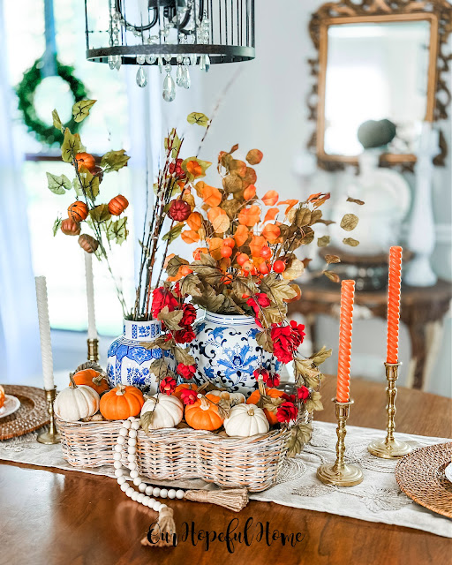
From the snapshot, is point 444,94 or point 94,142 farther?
point 94,142

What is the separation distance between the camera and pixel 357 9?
270cm

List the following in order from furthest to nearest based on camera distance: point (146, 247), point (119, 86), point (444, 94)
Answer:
1. point (119, 86)
2. point (444, 94)
3. point (146, 247)

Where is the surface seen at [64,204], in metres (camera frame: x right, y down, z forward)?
(-0.79, -0.38, 3.39)

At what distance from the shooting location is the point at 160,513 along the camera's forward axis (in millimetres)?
1115

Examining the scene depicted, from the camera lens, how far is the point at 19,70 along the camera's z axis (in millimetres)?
3322

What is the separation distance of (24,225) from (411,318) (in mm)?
1835

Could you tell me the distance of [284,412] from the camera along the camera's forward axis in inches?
46.8

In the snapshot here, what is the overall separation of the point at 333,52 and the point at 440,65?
416 mm

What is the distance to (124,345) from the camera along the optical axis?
1.33 metres

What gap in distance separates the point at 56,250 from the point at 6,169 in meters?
0.47

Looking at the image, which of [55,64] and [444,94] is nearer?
[444,94]

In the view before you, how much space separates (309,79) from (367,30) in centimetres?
29

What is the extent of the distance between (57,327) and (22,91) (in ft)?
3.91

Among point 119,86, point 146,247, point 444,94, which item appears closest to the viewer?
point 146,247

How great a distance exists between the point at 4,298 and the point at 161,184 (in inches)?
91.2

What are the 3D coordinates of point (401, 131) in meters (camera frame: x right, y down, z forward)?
(0.69, -0.59, 2.74)

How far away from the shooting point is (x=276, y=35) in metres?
2.83

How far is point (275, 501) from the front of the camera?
1.19m

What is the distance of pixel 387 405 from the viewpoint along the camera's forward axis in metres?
1.41

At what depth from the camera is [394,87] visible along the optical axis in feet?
8.96

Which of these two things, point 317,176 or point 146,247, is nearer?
point 146,247

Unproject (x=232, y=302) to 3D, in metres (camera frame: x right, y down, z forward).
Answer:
(0.01, 0.04, 1.30)
